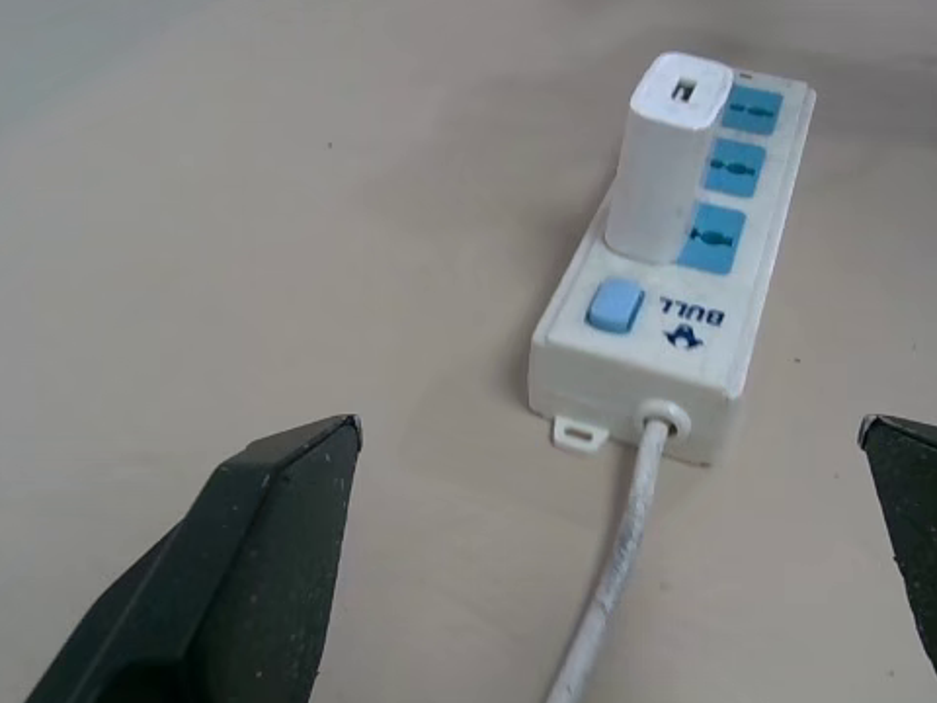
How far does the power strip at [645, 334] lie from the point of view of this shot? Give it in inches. Approximately 8.1 inches
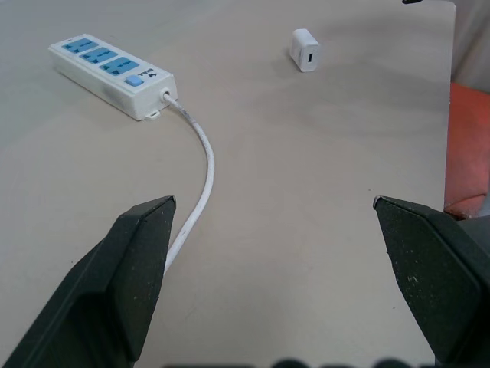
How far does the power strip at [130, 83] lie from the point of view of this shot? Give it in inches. Approximately 11.8 inches
